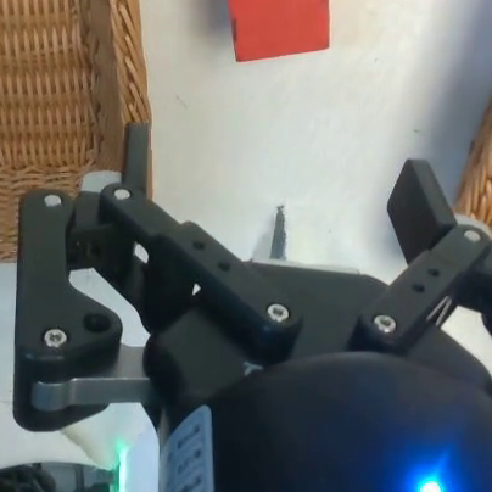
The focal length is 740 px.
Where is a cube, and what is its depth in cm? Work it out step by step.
Location: (279, 5)
Edge pixels: (229, 8), (329, 5)
Size in the image = sqrt((329 - 229)^2 + (8 - 5)^2) = 100 px
Physical size ≈ 4.8 cm
Depth = focal length * physical size / size in the image = 740 * 4.8 / 100 = 35.5 cm
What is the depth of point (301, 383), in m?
0.116
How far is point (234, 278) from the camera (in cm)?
14.7
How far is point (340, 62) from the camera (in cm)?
43.3
